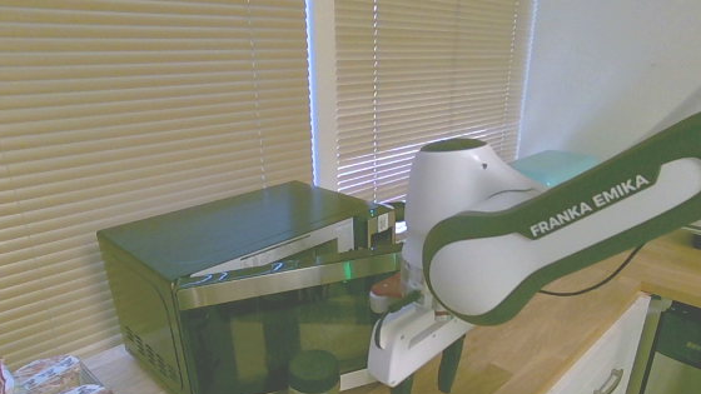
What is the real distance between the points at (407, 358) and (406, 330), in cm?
4.0
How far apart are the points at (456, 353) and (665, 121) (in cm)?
39.4
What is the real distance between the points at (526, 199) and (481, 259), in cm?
9.9
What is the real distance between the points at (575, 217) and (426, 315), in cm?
23.4
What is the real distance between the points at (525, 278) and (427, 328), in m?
0.20
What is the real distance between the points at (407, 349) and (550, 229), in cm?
23.5
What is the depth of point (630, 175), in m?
0.33
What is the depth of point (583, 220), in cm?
35.2
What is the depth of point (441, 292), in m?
0.42
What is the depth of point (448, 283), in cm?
41.4
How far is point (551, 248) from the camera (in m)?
0.37
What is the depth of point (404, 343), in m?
0.54
